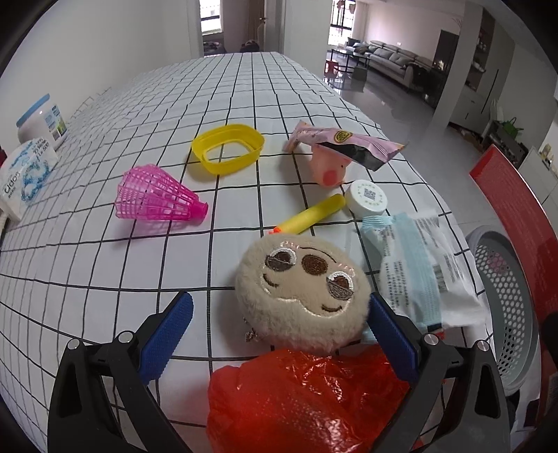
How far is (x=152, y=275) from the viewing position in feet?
0.451

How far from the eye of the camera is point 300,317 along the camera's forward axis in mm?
91

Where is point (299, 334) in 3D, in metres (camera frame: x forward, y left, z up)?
(0.089, -0.009, -0.046)

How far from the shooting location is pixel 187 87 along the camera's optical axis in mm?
371

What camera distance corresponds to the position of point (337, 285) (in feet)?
0.328

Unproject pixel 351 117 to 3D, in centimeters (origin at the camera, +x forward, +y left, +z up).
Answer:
(28.2, -11.1, 17.9)

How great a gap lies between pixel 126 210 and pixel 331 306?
0.481 feet

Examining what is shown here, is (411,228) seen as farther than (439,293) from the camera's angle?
Yes

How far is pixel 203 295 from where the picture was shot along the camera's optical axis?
0.133 meters

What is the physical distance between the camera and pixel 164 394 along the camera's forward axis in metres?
0.092

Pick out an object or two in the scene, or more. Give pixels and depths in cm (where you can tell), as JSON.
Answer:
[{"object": "yellow ring lid", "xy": [227, 148]}, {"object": "clear mask wrapper", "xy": [422, 268]}, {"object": "crumpled red plastic bag", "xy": [307, 401]}, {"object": "pink snack wrapper", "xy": [345, 145], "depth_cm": 14.1}, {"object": "tissue pack", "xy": [26, 174]}, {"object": "pink pig toy", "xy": [328, 167], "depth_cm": 16.9}]

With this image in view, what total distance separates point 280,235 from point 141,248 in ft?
0.387

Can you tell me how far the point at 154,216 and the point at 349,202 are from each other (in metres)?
0.157

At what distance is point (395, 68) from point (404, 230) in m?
4.867

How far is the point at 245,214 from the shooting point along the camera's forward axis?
0.171 metres

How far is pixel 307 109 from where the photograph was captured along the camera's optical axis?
28.6 cm

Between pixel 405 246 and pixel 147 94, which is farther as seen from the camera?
pixel 147 94

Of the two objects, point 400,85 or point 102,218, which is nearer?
point 102,218
